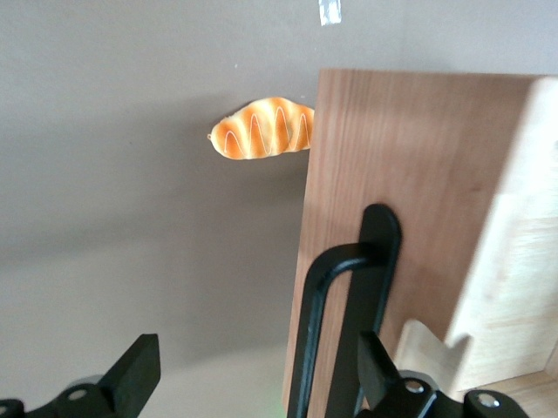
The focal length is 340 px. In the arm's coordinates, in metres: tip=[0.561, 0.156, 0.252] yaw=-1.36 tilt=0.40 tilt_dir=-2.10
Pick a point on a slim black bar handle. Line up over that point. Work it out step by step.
Slim black bar handle: at (313, 319)
Where the gripper would land: (202, 171)
Error right in the picture ~ 0.024 m
Error up in the picture ~ 0.003 m
Picture right, in the arm's axes = (cos(yaw), sin(yaw)) = (cos(-1.36), sin(-1.36)) = (0.209, -0.978)
Picture up, in the arm's axes = (-sin(yaw), cos(yaw)) = (0.978, 0.209)
Move = error right * picture right + error up * picture up = 0.024 * (0.209, -0.978) + 0.003 * (0.978, 0.209) = (0.008, -0.023) m
Goal = tip + move = (0.561, 0.156) + (0.008, -0.023) = (0.569, 0.133) m
Length of the move = sqrt(0.008**2 + (-0.023)**2) = 0.024 m
Lined up before moving (within 0.02 m)? 0.024 >= 0.02, so no
